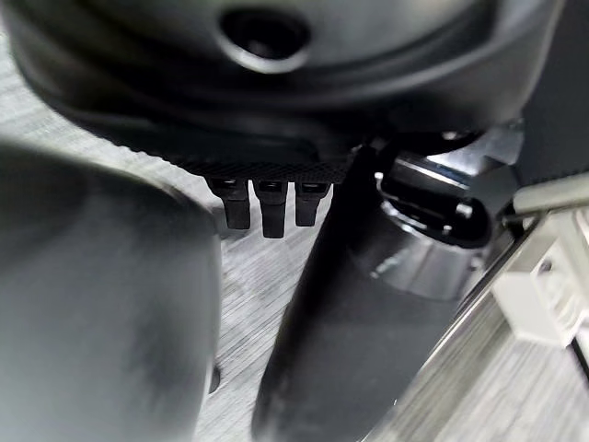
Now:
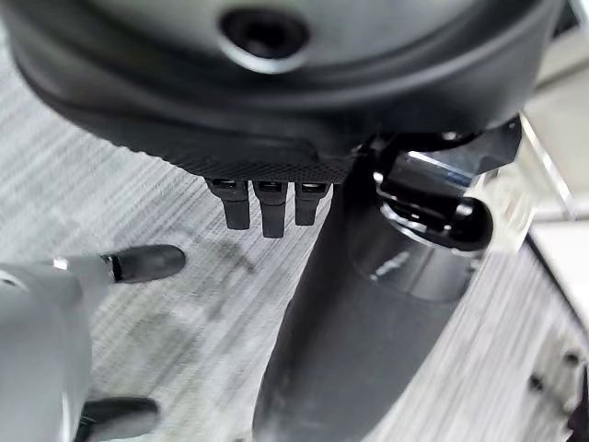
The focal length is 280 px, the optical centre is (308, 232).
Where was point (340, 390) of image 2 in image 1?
moved
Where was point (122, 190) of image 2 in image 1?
hidden
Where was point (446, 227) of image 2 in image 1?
on the gripper
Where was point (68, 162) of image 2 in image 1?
hidden
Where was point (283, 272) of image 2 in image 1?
hidden
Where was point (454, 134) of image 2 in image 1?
on the gripper
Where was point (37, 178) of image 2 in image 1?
hidden
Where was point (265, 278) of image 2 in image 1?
hidden
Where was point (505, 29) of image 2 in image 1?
on the gripper
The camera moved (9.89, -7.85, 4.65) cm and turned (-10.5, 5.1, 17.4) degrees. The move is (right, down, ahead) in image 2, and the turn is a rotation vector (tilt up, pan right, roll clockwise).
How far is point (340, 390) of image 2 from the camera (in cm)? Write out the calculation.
Match in image 1: it moved, so can't triangulate
Depth by eye ≈ 8.0 cm
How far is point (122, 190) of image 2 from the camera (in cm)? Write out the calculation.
Match in image 1: hidden, so can't triangulate
Depth by eye ≈ 55.6 cm
